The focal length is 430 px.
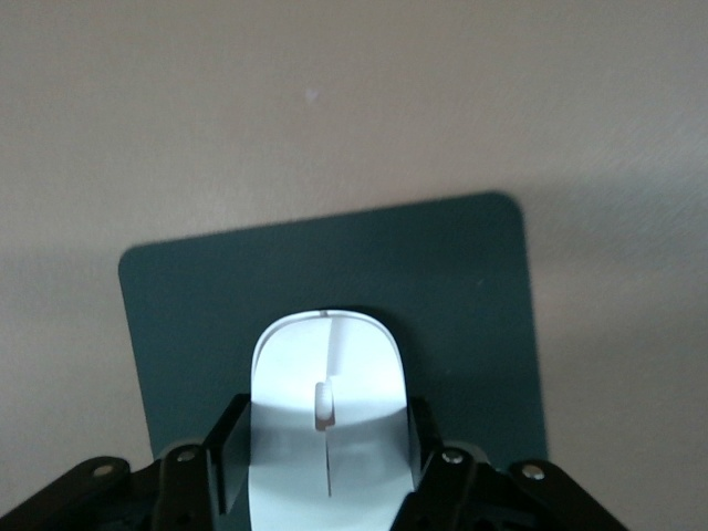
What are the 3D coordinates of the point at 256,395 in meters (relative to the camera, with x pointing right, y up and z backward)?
(-0.035, -0.043, -0.146)

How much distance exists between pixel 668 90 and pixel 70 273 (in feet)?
0.79

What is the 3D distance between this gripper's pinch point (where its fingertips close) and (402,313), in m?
0.05

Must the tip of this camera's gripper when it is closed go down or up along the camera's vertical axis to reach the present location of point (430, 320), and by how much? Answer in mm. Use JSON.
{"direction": "up", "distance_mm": 43}

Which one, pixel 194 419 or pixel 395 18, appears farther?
pixel 194 419

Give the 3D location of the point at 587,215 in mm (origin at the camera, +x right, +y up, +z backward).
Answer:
(84, 20, -155)

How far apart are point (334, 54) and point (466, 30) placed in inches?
1.91

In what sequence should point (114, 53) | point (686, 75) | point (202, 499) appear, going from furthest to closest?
point (114, 53) > point (686, 75) > point (202, 499)

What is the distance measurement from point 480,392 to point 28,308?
0.633 feet

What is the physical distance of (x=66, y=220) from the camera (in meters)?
0.18

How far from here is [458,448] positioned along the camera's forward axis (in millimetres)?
121

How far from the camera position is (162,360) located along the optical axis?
178 millimetres

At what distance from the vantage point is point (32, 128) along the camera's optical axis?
6.91 inches

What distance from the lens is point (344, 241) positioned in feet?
0.54

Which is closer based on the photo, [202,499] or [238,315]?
[202,499]

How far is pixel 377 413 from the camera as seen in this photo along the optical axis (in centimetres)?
14.4

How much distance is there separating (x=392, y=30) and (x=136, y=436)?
0.20m

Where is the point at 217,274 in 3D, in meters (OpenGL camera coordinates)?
(-0.056, -0.002, -0.172)

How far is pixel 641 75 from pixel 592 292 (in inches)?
3.06

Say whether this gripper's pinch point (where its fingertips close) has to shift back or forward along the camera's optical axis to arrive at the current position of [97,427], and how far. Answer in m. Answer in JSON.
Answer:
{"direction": "forward", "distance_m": 0.021}

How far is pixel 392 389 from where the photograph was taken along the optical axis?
0.480ft

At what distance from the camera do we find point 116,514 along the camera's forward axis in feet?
0.33

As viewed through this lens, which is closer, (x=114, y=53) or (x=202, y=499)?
(x=202, y=499)

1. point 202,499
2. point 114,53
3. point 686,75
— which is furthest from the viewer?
point 114,53

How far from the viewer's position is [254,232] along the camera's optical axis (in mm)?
168

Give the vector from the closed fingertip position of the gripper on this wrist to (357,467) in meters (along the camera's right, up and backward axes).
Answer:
(0.010, -0.004, 0.022)

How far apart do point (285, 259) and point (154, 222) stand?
0.186 ft
